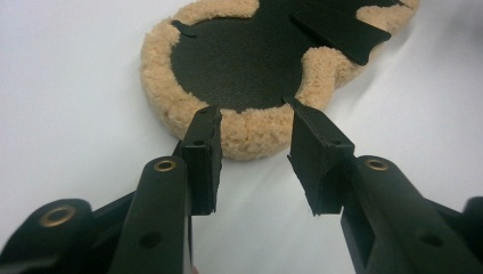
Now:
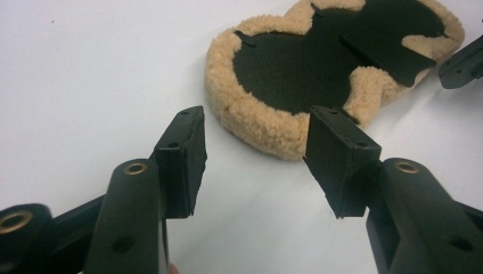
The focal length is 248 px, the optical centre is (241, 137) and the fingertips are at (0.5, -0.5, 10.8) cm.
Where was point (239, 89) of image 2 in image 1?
[178, 90]
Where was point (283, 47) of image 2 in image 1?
[227, 34]
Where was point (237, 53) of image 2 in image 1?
[175, 47]
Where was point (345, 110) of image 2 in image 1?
[297, 99]
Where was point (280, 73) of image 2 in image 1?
[225, 65]
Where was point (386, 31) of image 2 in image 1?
[339, 4]
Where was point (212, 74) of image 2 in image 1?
[146, 76]
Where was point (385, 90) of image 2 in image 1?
[340, 71]
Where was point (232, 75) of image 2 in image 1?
[170, 75]
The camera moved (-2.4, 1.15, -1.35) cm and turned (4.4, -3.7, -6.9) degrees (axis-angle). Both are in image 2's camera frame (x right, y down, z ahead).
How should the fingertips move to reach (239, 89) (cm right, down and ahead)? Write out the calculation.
Same point in image 1: (178, 90)
Lens distortion: small
Corrected for the turn = (178, 90) rotated by (-4.4, 3.7, 6.9) degrees = (200, 104)
Disparity in x = 200 − 239 = -39 px
Pixels from centre = 200 − 241 = -41 px
Depth = (focal length × move right − pixels from centre × move ahead) / disparity = (248 × (-2.4) − (-41) × (-1.35)) / (-39) = (-595.2 − 55.35) / (-39) = -650.55 / (-39) = 16.7 cm
Right of the camera = (x − centre x) × depth / focal length = (239 − 241) × 16.7 / 248 = -0.1 cm
Down from the camera = (y − centre y) × depth / focal length = (89 − 137) × 16.7 / 248 = -3.2 cm
From the fingertips = (right, down, depth) − fingertips = (-0.1, -3.2, 16.7) − (0.5, -0.5, 10.8) = (-0.6, -2.7, 5.9) cm
Between the fingers? no
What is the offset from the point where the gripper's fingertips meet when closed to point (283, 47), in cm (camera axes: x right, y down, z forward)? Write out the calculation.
Same point in image 1: (227, 34)
Lens distortion: small
Corrected for the turn = (227, 34) rotated by (-4.4, 3.7, 6.9) degrees = (254, 56)
Disparity in x = 254 − 283 = -29 px
Pixels from centre = 254 − 241 = 13 px
Depth = (focal length × move right − pixels from centre × move ahead) / disparity = (248 × (-2.4) − 13 × (-1.35)) / (-29) = (-595.2 − (-17.55)) / (-29) = -577.65 / (-29) = 19.9 cm
Right of the camera = (x − centre x) × depth / focal length = (283 − 241) × 19.9 / 248 = 3.4 cm
Down from the camera = (y − centre y) × depth / focal length = (47 − 137) × 19.9 / 248 = -7.2 cm
From the fingertips = (right, down, depth) − fingertips = (3.4, -7.2, 19.9) − (0.5, -0.5, 10.8) = (2.9, -6.7, 9.1) cm
Between the fingers? no
